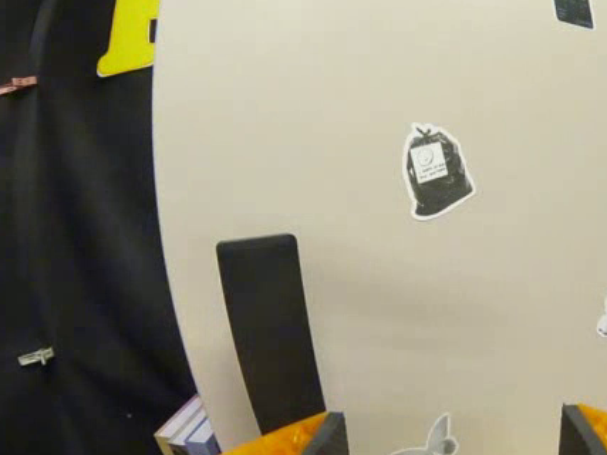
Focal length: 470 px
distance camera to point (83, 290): 91.7 cm
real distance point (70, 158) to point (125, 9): 39.6 cm
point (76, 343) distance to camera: 91.3 cm
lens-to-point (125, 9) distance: 91.9 cm
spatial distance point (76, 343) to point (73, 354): 3.2 cm
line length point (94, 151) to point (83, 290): 32.7 cm
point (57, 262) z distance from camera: 91.9 cm
